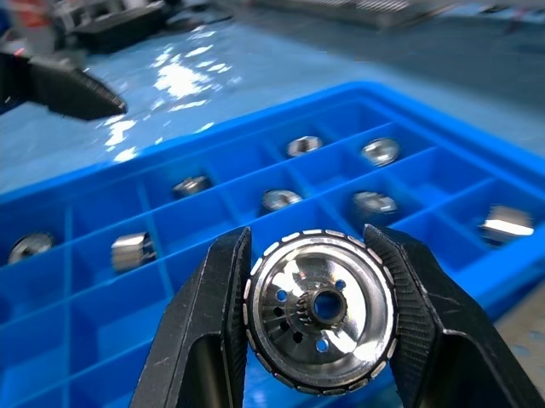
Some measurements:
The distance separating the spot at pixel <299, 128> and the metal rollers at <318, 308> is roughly 23 cm.
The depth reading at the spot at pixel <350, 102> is 29 cm.
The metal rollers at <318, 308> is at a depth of 8 cm.
